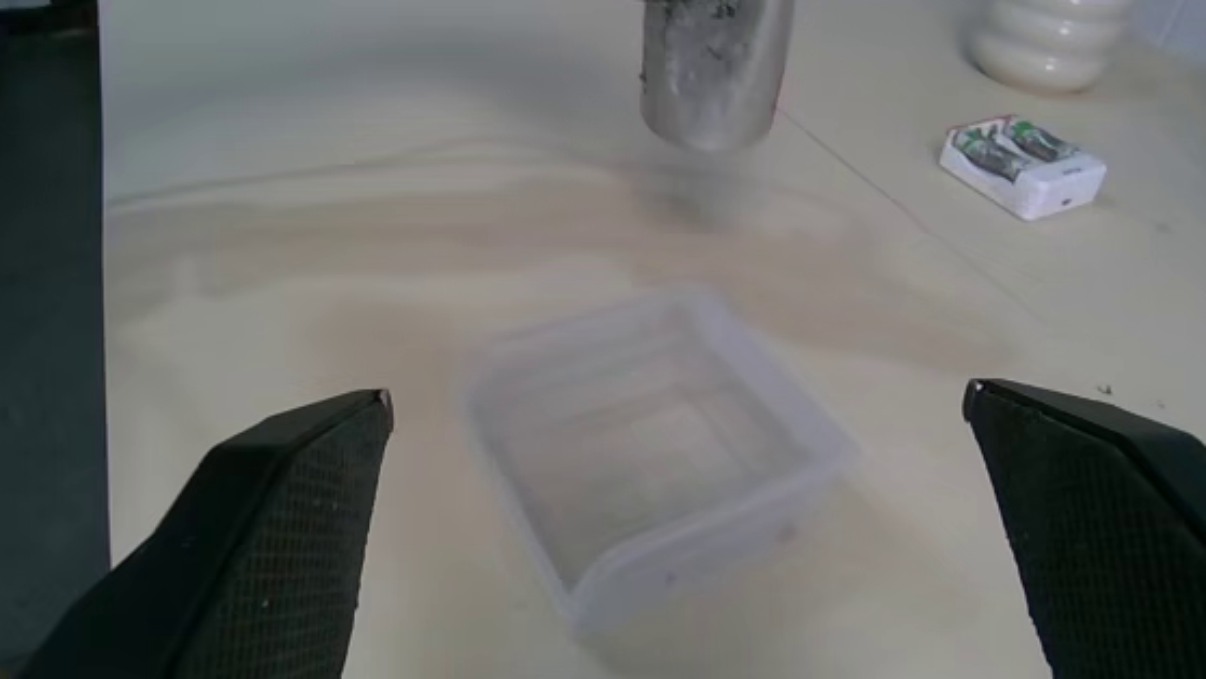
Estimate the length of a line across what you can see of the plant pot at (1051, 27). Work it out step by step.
Physical span ≈ 9.4 cm
Edge pixels: (990, 10), (1115, 45)
Span in pixels = sqrt((1115 - 990)^2 + (45 - 10)^2) = 130 px
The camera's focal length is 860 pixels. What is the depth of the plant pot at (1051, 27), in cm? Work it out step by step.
Distance from the camera = focal length * physical span / span in pixels = 860 * 9.4 / 130 = 62.2 cm
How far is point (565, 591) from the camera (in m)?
0.28
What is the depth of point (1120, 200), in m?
0.53
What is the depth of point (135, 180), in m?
0.45
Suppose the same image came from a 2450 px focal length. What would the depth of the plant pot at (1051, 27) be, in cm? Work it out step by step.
Distance from the camera = focal length * physical span / span in pixels = 2450 * 9.4 / 130 = 177.2 cm
